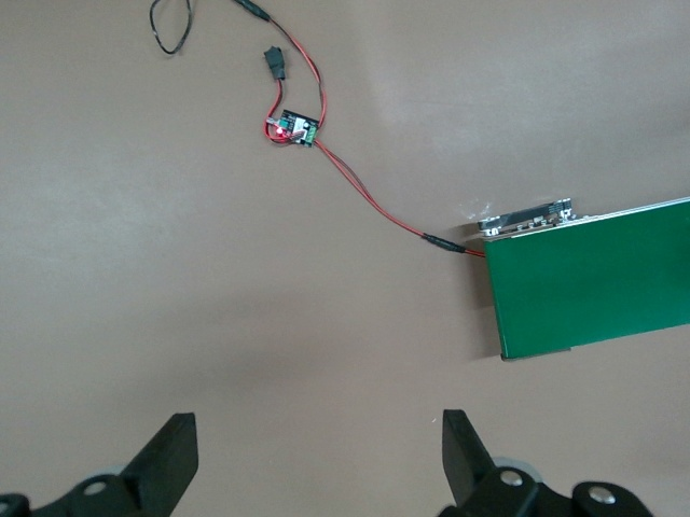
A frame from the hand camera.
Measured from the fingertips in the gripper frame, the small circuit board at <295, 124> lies 0.06 meters left, 0.21 meters up and 0.39 meters forward.
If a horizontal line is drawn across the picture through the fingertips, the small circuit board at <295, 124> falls above it.
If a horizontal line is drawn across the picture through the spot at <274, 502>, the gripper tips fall above it.
